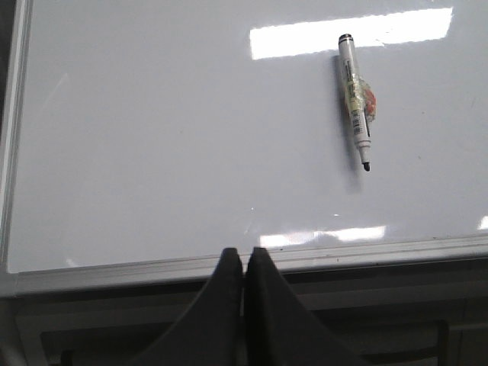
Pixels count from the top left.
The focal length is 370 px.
(1) How big is the gap between the gripper tips and the marker in cm?
Solution: 27.9 centimeters.
